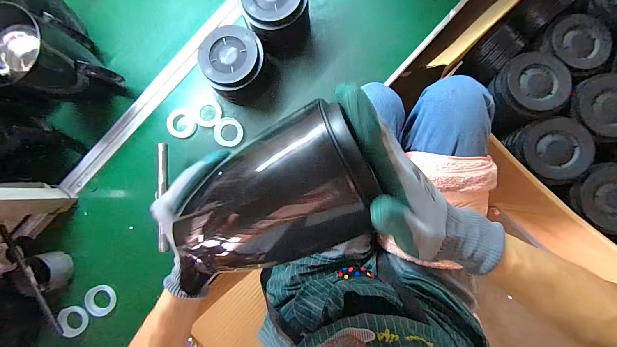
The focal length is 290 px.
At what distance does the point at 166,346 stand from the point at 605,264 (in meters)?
0.792

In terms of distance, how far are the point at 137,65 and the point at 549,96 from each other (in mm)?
822

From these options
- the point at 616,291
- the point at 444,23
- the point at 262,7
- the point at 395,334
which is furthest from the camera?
the point at 444,23

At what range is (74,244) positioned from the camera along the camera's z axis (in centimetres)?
59.9

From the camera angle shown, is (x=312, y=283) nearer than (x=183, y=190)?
No

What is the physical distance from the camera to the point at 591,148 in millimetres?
511

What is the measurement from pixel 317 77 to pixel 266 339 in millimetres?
506

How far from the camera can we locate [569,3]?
54.7 centimetres

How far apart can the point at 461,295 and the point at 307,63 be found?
0.520 metres

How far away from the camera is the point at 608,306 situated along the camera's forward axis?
24.9cm

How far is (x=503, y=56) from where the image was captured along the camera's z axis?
0.549m

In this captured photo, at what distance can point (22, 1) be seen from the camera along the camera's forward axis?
18.91 inches

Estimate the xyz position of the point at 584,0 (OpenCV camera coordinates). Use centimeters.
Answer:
(54.0, -33.8, 55.8)

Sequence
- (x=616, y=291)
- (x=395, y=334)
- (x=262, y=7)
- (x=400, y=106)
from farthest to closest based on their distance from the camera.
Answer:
(x=262, y=7) > (x=400, y=106) > (x=395, y=334) > (x=616, y=291)

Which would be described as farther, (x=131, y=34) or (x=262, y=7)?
(x=131, y=34)

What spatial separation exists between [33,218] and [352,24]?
0.783 metres

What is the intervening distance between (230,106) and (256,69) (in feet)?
0.368

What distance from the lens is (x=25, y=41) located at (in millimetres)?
485

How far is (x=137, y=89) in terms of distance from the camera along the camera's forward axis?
642mm

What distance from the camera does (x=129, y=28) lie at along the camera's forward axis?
0.625 metres

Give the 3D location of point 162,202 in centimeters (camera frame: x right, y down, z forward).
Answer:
(-15.2, 3.1, 29.7)

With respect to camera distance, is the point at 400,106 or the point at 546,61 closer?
the point at 400,106

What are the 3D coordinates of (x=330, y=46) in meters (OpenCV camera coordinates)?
(0.047, -0.264, 0.594)
